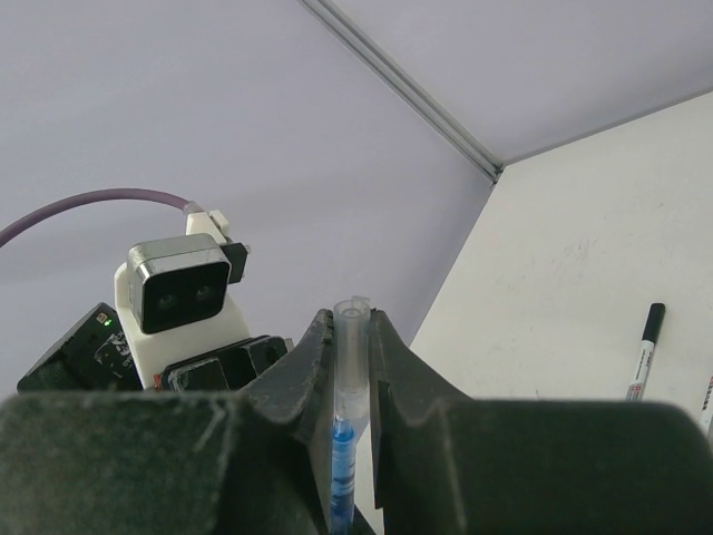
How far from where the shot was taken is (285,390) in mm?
81

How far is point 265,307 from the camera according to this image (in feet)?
2.39

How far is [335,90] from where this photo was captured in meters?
0.80

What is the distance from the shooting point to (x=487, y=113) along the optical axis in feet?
2.65

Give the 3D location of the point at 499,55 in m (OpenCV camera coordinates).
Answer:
(0.226, -0.343, 0.686)

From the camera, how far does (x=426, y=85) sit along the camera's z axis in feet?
2.71

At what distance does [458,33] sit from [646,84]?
28.6cm

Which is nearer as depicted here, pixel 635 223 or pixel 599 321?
pixel 599 321

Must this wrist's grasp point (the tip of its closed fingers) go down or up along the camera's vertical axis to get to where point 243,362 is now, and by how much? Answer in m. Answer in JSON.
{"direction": "down", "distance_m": 0.029}

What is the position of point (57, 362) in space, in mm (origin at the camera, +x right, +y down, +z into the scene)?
(-168, 51, 239)

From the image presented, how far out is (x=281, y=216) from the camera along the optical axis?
2.449 ft

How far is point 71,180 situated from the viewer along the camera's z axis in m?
0.62

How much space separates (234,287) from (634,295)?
0.56 m

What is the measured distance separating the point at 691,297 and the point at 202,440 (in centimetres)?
49.0

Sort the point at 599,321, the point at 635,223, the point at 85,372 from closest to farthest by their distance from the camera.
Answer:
the point at 85,372, the point at 599,321, the point at 635,223

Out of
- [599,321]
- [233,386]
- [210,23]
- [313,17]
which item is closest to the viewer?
[233,386]

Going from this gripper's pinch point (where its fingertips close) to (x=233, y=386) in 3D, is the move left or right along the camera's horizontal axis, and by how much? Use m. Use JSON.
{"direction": "left", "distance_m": 0.060}

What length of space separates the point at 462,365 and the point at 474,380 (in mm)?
38

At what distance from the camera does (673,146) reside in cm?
53.2

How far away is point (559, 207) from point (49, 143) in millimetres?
748

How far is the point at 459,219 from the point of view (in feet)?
2.94

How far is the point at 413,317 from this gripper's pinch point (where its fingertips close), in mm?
705

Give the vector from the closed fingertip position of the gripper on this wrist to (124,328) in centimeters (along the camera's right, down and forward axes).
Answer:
(-11.2, 1.0, 5.9)

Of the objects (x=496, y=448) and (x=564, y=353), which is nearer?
(x=496, y=448)

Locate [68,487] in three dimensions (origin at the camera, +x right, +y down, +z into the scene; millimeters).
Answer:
(-20, 15, 30)

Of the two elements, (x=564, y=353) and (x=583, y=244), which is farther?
(x=583, y=244)

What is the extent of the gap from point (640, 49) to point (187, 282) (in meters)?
0.65
